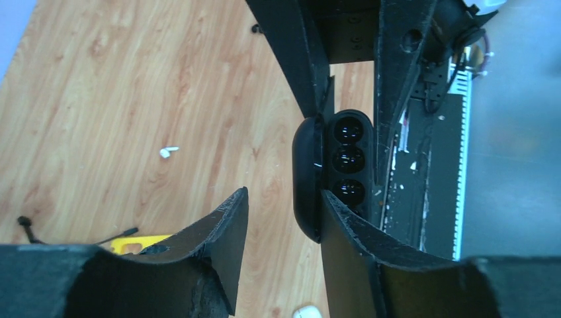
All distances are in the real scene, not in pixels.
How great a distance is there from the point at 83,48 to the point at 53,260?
2.199 feet

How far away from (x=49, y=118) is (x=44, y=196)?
0.470 ft

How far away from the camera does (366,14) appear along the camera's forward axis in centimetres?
13.8

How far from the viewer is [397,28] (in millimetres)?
114

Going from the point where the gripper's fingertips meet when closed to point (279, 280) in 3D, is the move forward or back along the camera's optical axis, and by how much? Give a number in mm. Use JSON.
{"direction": "forward", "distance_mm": 314}

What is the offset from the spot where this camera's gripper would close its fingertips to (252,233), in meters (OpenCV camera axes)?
(-0.054, 0.102, 0.329)

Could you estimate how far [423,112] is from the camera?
0.520 metres

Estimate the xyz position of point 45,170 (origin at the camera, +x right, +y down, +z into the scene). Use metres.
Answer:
(-0.423, 0.016, 0.499)

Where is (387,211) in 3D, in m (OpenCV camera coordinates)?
(0.174, 0.085, 0.488)

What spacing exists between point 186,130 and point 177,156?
0.049 metres

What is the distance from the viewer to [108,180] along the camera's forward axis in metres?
0.495

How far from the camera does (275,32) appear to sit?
0.125m

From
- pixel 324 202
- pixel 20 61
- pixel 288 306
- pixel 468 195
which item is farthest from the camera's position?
pixel 20 61

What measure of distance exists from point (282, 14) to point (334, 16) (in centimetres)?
3.5

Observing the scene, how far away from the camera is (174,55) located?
0.544 m

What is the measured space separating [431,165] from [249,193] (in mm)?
321

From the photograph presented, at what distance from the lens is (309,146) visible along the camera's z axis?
5.41 inches

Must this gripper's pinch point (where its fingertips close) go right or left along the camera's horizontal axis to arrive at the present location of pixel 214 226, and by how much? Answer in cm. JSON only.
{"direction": "left", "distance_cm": 2.2}

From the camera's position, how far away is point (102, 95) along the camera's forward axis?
52.8 cm

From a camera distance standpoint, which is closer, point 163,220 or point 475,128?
point 163,220

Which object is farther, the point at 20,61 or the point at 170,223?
the point at 20,61

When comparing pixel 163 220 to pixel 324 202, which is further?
pixel 163 220

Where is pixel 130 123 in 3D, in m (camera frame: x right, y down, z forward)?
(-0.282, -0.069, 0.517)

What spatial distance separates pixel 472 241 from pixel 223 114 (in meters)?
0.480

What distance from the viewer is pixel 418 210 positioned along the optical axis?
1.591 ft

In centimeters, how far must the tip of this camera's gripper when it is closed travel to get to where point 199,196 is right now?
37.4

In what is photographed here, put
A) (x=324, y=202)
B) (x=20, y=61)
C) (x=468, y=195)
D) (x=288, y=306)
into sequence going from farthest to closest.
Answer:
(x=20, y=61) > (x=468, y=195) > (x=288, y=306) > (x=324, y=202)
